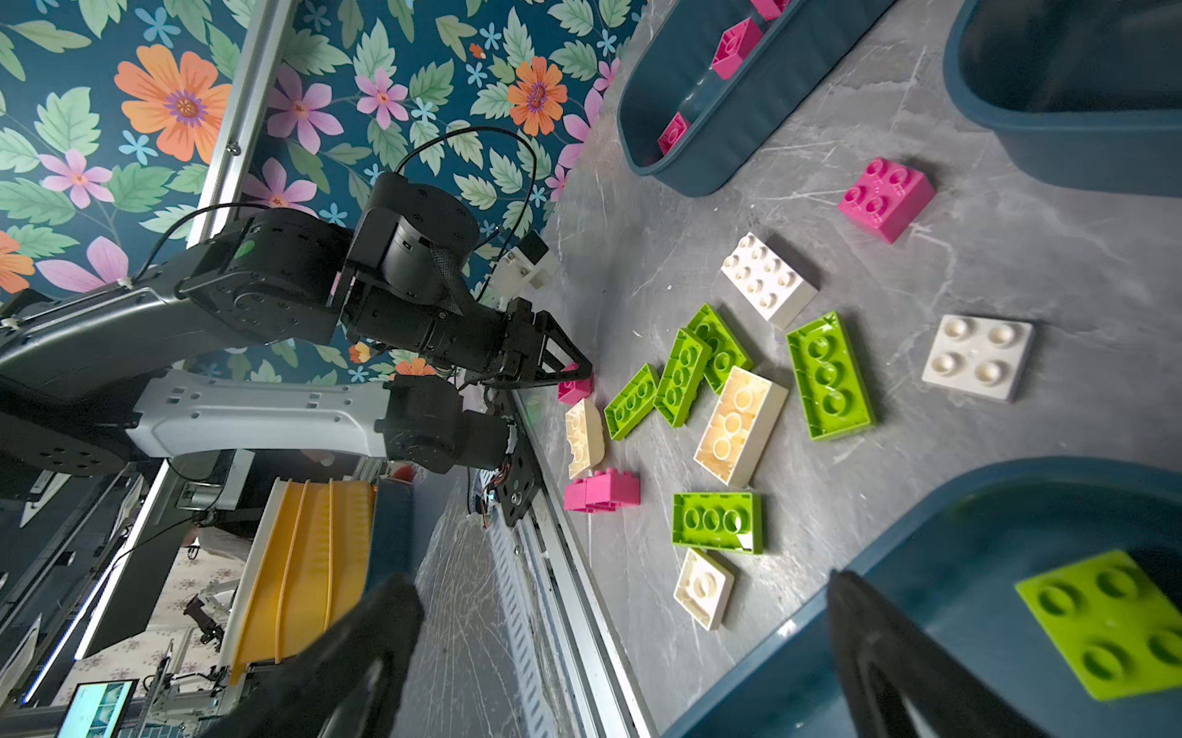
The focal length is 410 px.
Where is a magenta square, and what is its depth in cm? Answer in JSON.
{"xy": [892, 190], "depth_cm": 22.2}
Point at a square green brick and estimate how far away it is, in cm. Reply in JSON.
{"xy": [1097, 628], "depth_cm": 12.7}
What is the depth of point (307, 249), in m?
0.29
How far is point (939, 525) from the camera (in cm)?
13.9
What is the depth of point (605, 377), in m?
0.42
